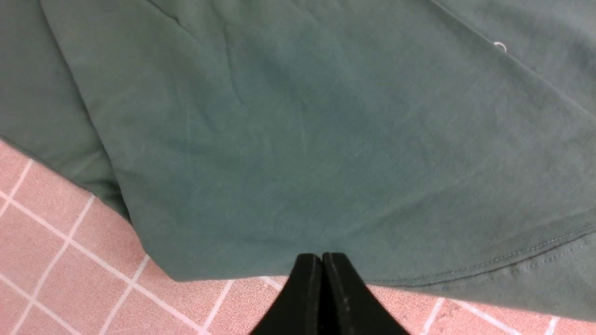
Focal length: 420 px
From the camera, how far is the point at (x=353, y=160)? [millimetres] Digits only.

223

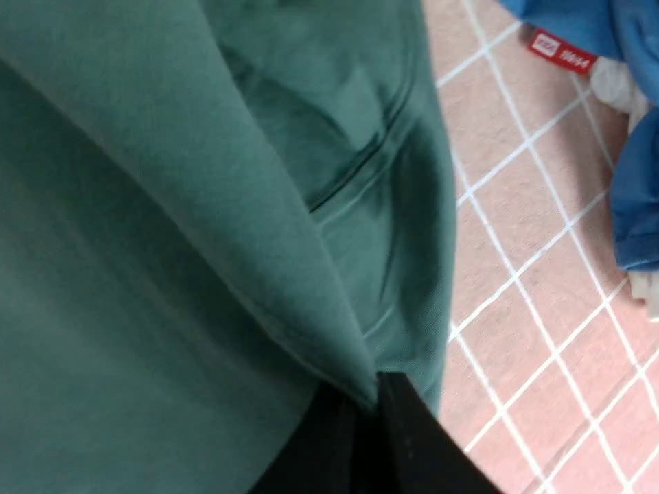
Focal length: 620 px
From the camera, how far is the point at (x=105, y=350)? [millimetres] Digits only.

199

